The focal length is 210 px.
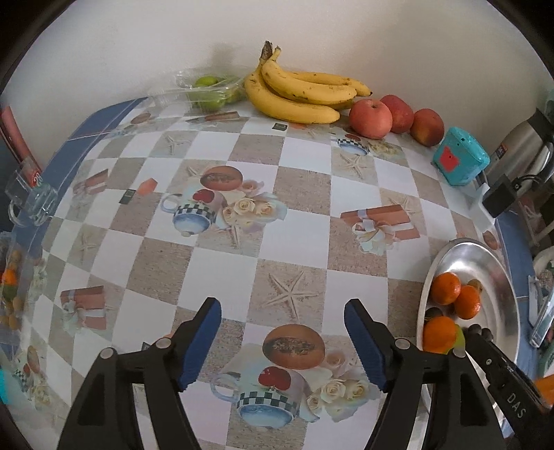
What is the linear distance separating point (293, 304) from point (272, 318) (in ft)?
0.074

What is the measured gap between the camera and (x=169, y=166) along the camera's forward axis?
0.252 meters

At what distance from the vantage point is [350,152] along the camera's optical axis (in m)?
0.279

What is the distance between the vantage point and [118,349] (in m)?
0.147

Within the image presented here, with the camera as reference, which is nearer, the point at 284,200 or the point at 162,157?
the point at 284,200

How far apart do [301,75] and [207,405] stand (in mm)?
462

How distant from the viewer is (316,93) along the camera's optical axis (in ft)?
0.869

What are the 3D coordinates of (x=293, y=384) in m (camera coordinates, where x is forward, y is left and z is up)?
(0.151, -0.011, -0.118)

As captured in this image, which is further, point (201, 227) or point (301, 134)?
point (301, 134)

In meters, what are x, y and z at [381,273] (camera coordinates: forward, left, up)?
(0.203, -0.105, -0.031)

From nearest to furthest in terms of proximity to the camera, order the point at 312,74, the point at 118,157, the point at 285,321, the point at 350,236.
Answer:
the point at 285,321 → the point at 350,236 → the point at 118,157 → the point at 312,74

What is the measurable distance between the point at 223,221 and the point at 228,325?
0.107 meters

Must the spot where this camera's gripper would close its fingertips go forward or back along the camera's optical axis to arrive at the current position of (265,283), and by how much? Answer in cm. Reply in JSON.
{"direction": "forward", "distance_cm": 6.2}

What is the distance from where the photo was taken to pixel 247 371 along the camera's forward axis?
15.5 centimetres

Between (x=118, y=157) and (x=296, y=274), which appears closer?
(x=296, y=274)

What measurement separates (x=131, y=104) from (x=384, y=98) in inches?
23.47

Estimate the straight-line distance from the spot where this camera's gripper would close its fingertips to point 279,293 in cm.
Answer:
6.0

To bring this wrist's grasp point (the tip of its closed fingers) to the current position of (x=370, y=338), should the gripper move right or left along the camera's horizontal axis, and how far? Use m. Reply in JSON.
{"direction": "right", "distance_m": 0.038}

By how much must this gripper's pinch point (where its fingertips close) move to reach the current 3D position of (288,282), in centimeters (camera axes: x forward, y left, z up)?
(6.4, -0.8, -0.1)

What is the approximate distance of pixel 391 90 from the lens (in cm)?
31.9

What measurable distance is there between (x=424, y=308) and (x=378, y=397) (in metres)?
0.094

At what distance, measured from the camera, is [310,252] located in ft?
0.685

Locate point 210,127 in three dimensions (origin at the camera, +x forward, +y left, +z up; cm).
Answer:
(29.0, 11.1, 18.6)

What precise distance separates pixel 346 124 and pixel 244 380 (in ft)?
1.311

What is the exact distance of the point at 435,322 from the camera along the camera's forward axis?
140 mm

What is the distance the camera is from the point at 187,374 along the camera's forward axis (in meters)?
0.063

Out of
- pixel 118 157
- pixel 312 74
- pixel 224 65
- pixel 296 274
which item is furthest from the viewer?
pixel 224 65
